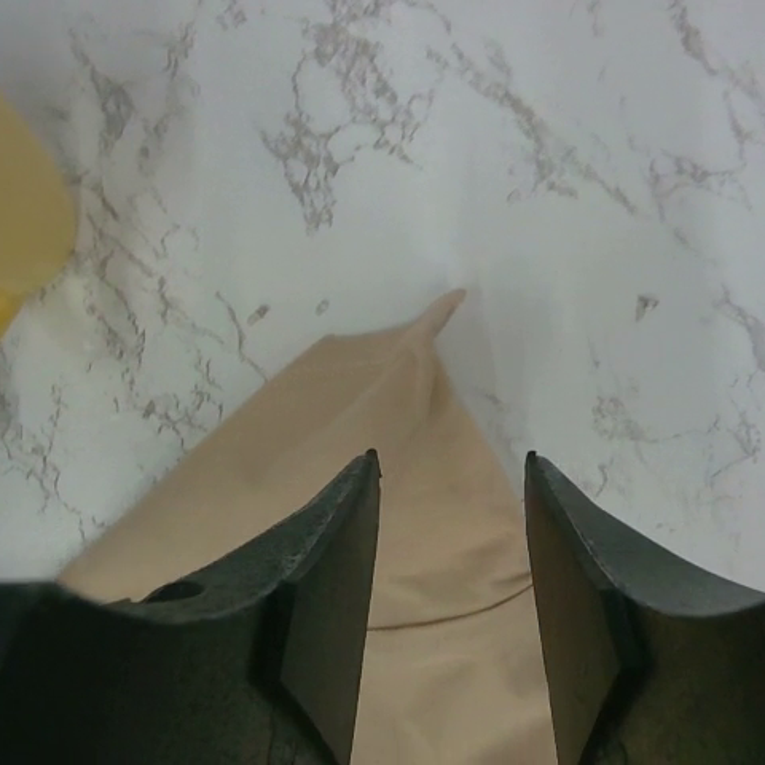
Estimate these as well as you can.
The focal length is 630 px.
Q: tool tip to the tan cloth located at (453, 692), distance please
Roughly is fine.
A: The tan cloth is 14 cm away.
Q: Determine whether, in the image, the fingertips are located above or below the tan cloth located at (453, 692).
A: The fingertips appear above the tan cloth located at (453, 692) in the image.
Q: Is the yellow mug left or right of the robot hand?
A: The yellow mug? left.
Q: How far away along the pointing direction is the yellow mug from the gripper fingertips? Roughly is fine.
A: About 9 cm, forward only.
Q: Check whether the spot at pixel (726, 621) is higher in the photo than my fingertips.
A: No.
